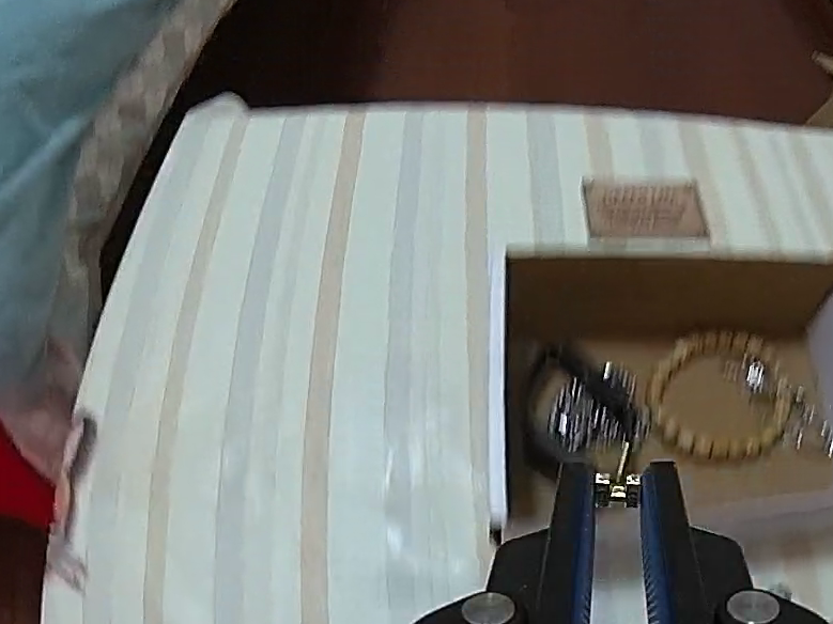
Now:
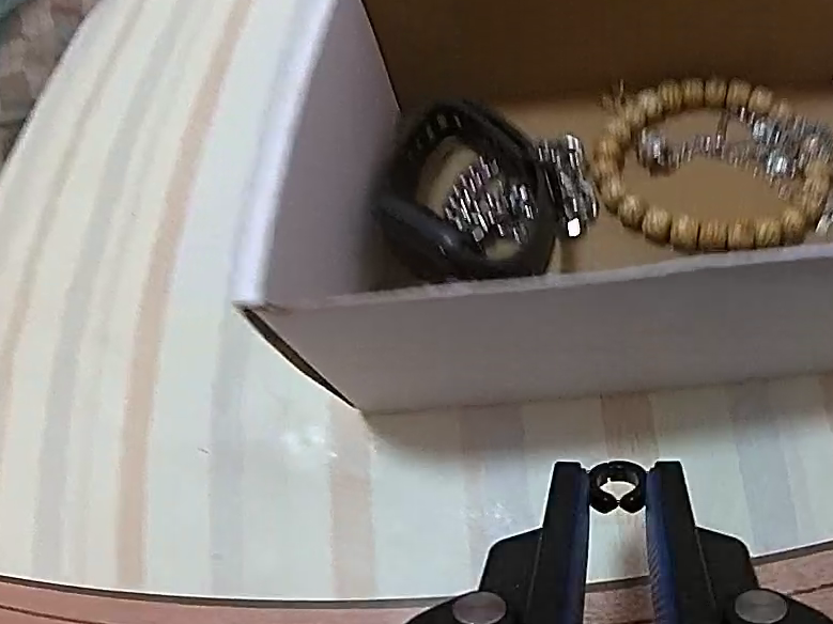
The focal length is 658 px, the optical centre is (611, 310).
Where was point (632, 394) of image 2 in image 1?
hidden
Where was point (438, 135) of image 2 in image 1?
[545, 364]
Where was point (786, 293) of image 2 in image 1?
[777, 513]
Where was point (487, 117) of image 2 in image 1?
[584, 361]
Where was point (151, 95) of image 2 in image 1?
[270, 261]
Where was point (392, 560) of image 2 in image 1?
out of view
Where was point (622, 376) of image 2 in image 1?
hidden
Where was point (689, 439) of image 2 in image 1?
hidden
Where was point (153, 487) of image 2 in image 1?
[333, 599]
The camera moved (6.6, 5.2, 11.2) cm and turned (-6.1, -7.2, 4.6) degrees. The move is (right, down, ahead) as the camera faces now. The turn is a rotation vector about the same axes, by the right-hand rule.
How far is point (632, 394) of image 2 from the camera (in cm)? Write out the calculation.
Same point in image 1: hidden, so can't triangulate
Depth by eye ≈ 18.5 cm
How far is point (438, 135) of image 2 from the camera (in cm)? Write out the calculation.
Same point in image 1: (545, 364)
Lens distortion: too large to triangulate
Depth by eye ≈ 21.5 cm
